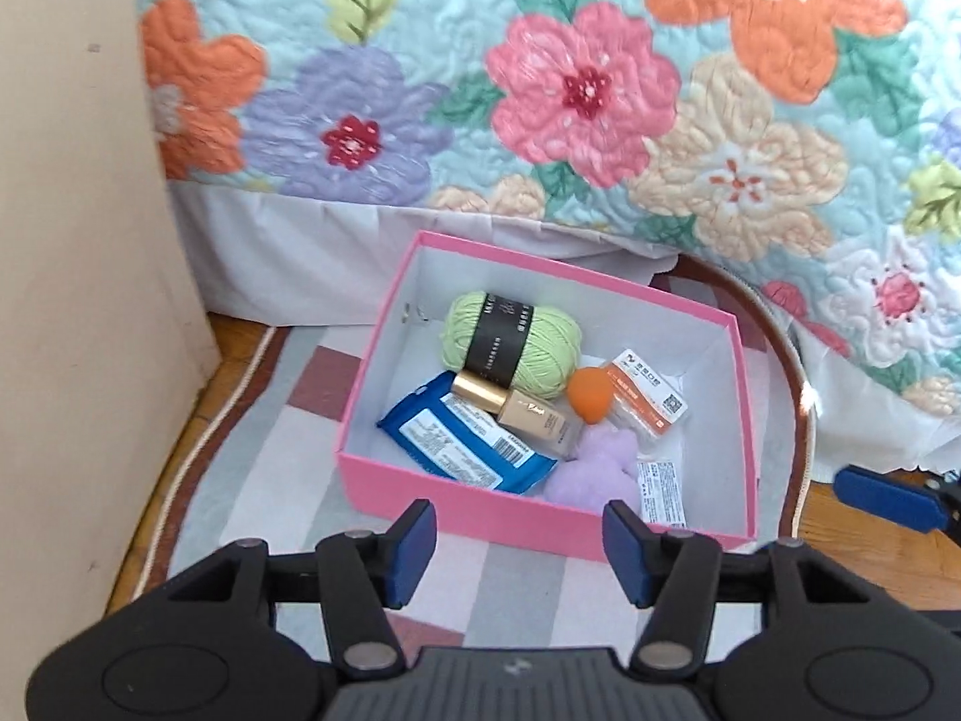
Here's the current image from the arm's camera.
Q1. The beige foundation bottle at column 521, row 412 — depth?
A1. Roughly 40.4cm

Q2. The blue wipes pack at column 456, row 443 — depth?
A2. Roughly 39.8cm

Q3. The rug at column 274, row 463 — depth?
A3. Roughly 37.6cm

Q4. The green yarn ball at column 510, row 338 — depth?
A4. Roughly 40.0cm

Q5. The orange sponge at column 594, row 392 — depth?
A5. Roughly 41.9cm

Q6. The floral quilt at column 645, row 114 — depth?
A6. Roughly 31.4cm

